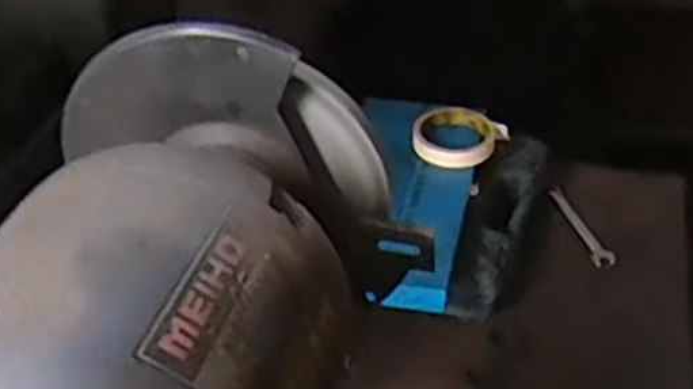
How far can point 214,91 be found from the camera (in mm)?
398

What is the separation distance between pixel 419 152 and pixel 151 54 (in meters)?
0.627

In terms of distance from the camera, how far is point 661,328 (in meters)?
0.886

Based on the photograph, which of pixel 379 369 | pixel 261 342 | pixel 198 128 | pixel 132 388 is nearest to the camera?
pixel 132 388

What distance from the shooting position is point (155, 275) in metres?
0.291

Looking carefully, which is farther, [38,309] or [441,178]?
[441,178]

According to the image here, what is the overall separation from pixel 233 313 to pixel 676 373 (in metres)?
0.647

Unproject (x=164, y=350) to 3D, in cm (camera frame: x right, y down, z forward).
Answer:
(-5.4, 4.7, 27.3)

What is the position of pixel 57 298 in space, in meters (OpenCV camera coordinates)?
(-0.087, 0.032, 0.279)

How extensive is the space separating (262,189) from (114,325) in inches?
3.50

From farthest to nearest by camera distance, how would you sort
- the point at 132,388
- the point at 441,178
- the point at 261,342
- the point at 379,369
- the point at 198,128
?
1. the point at 441,178
2. the point at 379,369
3. the point at 198,128
4. the point at 261,342
5. the point at 132,388

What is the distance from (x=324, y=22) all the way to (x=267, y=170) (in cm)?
156.9

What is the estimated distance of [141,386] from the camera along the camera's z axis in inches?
10.33

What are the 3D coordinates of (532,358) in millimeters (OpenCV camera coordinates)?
(177, 156, 831)

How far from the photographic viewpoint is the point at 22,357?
26.3 centimetres

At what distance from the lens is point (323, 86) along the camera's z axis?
1.309 feet

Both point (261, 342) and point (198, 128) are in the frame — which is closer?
point (261, 342)

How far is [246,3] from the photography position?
1.659m

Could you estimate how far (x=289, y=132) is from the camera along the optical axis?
403 millimetres

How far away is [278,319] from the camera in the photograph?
0.309 meters

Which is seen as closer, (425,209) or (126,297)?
(126,297)

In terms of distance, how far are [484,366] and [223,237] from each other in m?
0.579

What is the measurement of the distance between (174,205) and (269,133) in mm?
96
